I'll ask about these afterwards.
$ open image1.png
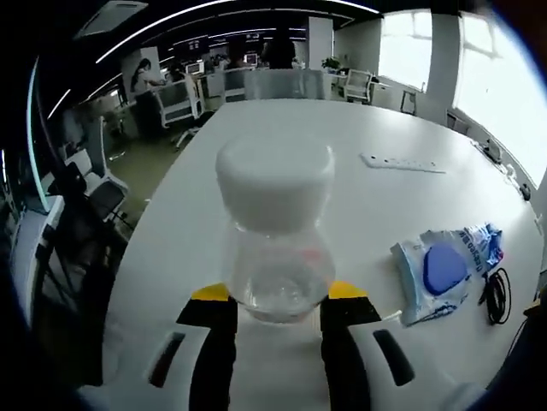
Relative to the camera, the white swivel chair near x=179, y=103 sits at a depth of 171.9 cm.
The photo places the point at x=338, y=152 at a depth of 38.4 cm.
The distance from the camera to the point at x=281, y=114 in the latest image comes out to 58.3 cm.
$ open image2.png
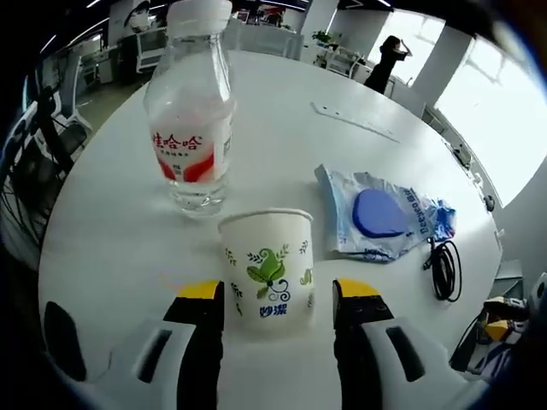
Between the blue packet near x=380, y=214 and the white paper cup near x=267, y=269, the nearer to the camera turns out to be the white paper cup.
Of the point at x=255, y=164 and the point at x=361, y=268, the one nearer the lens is the point at x=361, y=268.
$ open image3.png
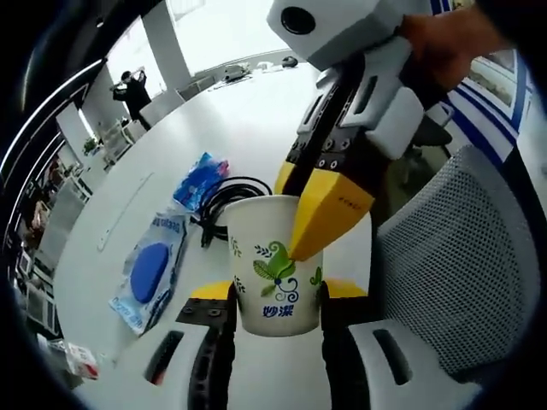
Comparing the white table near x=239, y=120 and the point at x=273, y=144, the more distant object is the white table near x=239, y=120.
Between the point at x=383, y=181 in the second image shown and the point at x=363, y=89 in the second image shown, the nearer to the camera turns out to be the point at x=383, y=181 in the second image shown.
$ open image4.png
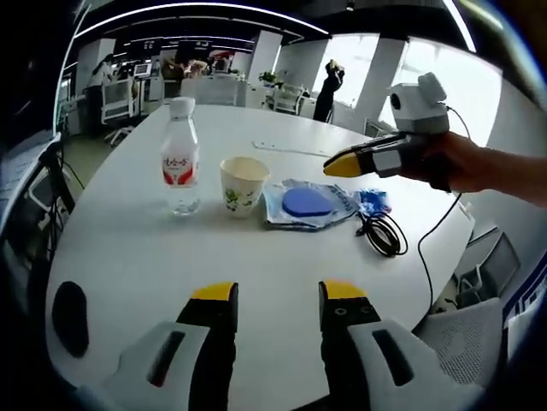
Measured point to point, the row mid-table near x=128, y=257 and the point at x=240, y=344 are 18.1 cm apart.
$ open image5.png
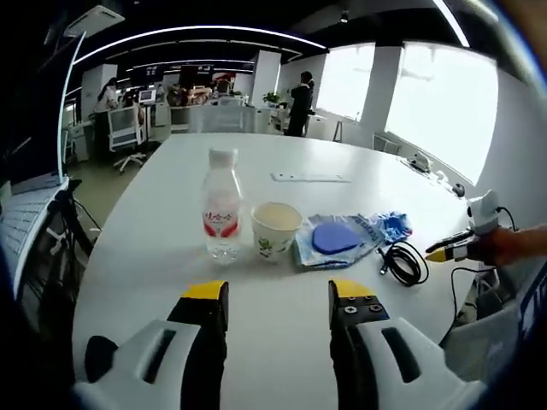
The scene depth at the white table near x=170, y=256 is 24.7 cm.
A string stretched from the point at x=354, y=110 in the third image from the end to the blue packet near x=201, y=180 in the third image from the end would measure 32.1 cm.
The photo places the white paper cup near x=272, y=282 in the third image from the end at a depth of 8.7 cm.
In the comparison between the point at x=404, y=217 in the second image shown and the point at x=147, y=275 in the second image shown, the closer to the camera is the point at x=147, y=275 in the second image shown.
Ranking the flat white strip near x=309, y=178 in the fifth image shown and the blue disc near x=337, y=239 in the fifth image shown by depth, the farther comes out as the flat white strip.
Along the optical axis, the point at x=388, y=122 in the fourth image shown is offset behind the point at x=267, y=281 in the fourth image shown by 207.9 cm.
